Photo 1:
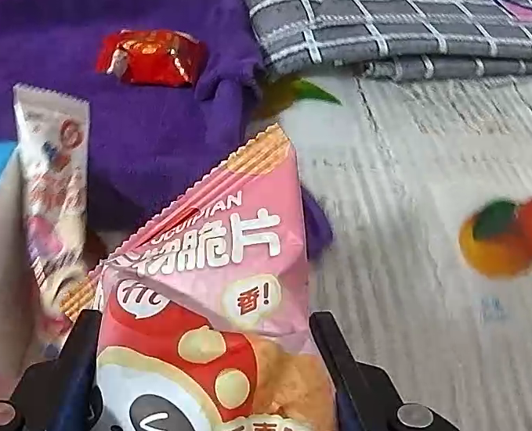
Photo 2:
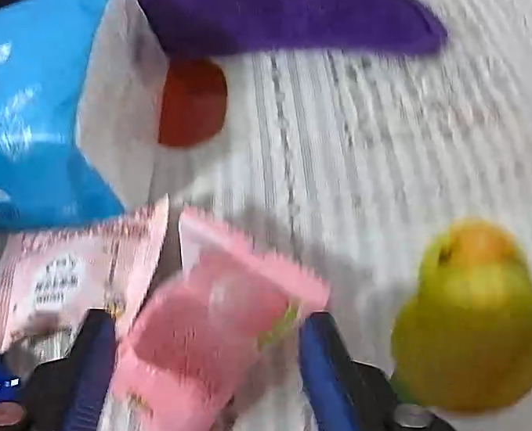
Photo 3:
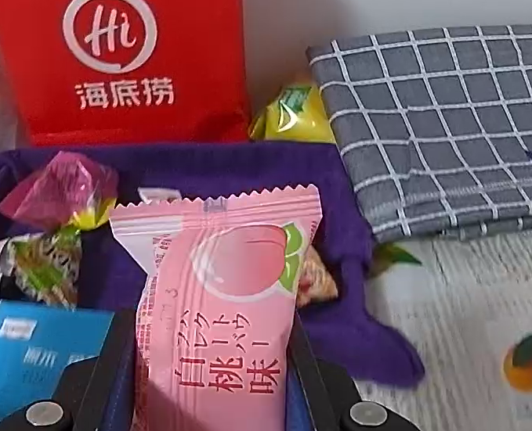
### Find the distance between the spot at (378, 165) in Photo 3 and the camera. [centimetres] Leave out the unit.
41

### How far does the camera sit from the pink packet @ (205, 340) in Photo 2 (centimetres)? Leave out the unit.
13

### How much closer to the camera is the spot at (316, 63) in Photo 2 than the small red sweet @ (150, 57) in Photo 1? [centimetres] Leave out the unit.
7

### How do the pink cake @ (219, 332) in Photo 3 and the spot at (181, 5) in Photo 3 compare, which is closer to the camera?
pink cake @ (219, 332) in Photo 3

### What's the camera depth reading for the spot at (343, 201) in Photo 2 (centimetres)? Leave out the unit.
17

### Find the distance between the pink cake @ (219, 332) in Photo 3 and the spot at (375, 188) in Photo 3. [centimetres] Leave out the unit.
32

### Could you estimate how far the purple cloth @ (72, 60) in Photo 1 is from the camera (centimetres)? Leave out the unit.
31

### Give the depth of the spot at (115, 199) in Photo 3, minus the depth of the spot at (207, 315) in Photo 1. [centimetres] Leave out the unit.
32

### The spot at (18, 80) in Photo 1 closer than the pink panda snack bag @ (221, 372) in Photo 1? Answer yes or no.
No.

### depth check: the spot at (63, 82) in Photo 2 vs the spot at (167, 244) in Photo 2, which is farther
spot at (167, 244) in Photo 2

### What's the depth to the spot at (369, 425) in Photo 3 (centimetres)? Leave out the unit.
8

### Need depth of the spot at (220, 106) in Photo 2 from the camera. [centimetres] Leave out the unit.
20

